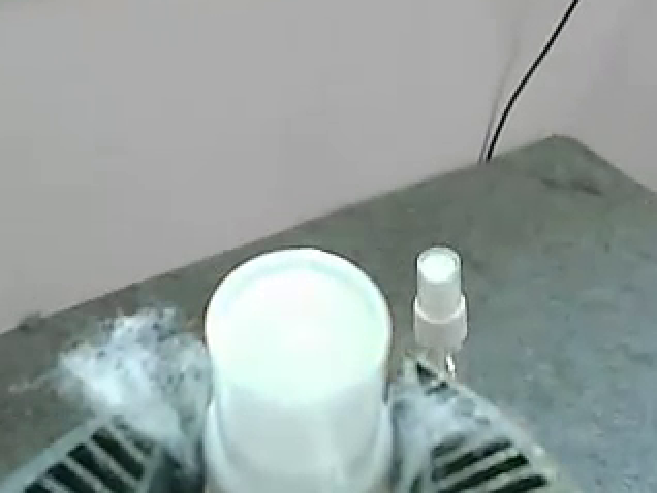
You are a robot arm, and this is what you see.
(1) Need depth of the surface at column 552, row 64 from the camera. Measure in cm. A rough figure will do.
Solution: 76
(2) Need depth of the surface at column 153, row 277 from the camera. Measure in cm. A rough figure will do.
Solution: 60
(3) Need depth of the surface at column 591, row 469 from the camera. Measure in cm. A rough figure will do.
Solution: 51
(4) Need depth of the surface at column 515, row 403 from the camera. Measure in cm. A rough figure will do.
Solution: 54
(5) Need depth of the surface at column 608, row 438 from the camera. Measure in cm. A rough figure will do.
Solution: 53
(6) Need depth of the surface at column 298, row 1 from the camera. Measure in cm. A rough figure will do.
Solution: 56
